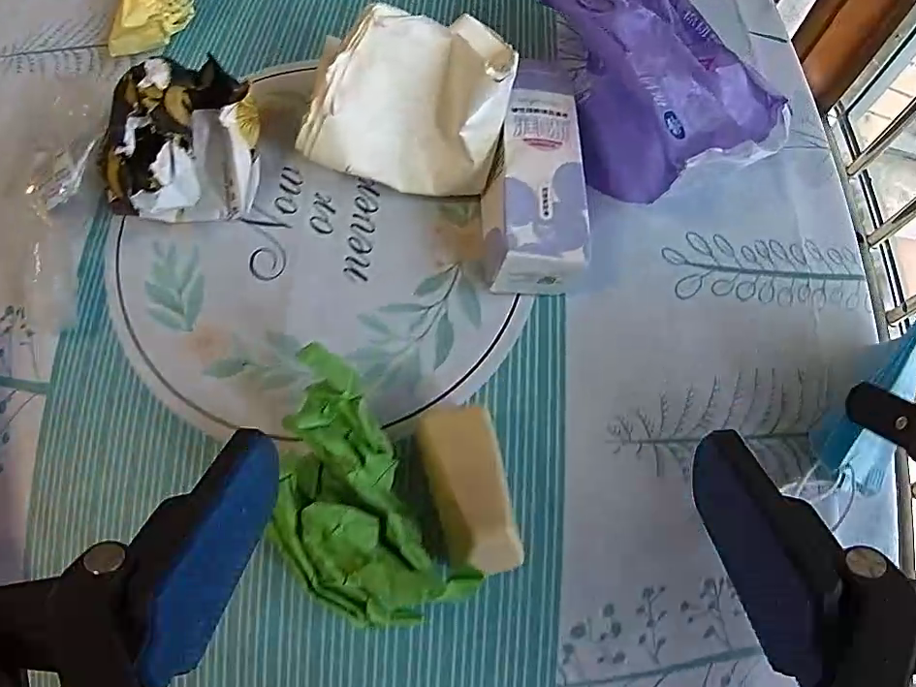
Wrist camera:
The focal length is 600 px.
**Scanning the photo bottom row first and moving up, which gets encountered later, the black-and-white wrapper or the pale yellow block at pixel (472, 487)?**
The black-and-white wrapper

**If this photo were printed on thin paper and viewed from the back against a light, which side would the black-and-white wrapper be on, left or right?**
Right

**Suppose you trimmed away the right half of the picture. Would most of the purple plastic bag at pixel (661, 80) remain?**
No

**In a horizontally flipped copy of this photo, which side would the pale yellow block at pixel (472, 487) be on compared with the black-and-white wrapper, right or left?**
Left

